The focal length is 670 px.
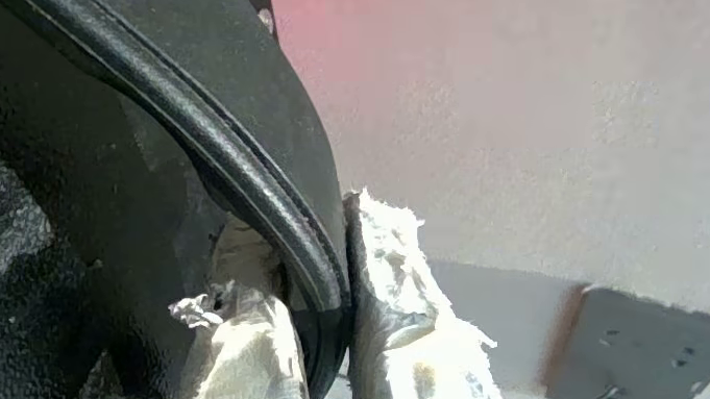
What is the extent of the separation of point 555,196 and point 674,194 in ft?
0.191

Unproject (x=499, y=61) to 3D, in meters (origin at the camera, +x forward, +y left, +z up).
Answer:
(0.340, -0.067, 0.065)

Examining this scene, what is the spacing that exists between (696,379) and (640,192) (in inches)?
7.72

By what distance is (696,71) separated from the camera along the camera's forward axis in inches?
12.42

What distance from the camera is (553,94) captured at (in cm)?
34.6

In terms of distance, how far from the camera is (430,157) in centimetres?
40.3

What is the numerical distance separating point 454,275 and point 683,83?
210 millimetres

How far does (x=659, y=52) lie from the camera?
12.37 inches

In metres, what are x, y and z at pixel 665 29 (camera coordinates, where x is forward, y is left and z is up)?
(0.305, -0.127, 0.070)

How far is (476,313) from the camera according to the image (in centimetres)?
51.2

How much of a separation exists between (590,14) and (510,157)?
97mm

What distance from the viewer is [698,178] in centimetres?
36.1

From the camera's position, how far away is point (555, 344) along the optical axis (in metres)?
0.513

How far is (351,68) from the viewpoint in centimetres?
36.8

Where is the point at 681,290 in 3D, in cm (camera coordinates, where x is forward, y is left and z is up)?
(43.0, -19.5, -5.6)

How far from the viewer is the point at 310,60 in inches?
14.65

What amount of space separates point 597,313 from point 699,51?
0.685 feet
